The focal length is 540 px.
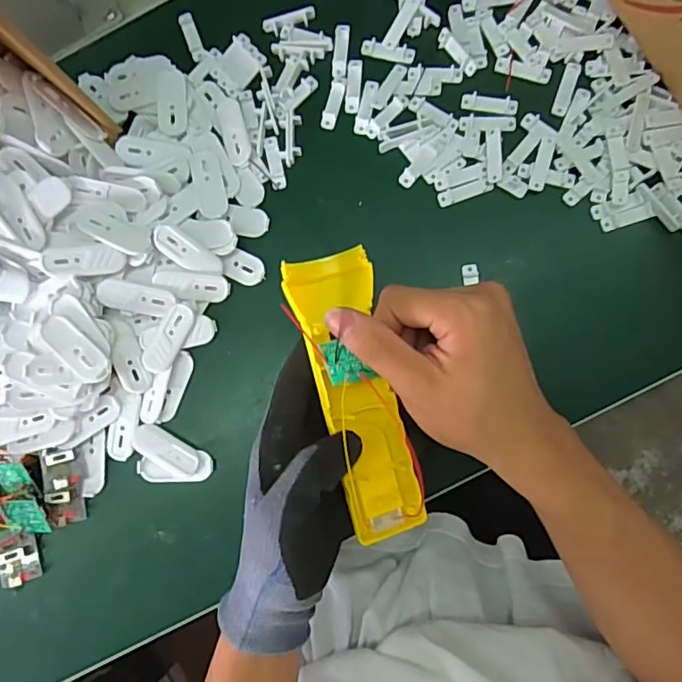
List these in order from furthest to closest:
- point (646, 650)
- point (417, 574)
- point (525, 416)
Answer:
point (417, 574) → point (646, 650) → point (525, 416)

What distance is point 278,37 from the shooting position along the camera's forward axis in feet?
1.215

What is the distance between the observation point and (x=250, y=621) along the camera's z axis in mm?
282

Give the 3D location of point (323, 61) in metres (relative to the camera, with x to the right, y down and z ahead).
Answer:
(-0.012, -0.191, 0.367)

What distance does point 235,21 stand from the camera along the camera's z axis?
14.77 inches

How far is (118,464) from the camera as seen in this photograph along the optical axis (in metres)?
0.363

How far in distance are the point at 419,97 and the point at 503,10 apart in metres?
0.080

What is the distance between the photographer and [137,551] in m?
0.358

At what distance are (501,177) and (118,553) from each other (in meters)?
0.355

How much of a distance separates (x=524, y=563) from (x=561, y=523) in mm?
133

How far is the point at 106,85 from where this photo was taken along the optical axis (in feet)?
1.239

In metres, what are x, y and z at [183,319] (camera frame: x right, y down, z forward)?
(-0.104, -0.014, 0.354)

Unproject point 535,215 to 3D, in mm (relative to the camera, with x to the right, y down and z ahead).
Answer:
(127, -82, 353)

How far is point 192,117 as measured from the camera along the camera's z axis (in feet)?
1.205

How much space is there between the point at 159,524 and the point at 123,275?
0.166m

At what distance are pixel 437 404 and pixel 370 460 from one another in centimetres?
6.2

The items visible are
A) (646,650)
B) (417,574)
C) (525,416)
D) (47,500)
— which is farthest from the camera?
(417,574)

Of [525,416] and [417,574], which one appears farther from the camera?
[417,574]

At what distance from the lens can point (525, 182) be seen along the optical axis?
1.143 feet

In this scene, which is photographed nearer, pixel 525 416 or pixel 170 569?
pixel 525 416

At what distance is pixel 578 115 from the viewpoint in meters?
0.347

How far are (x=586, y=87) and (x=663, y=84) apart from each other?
44 mm

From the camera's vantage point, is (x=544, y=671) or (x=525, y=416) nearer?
(x=525, y=416)
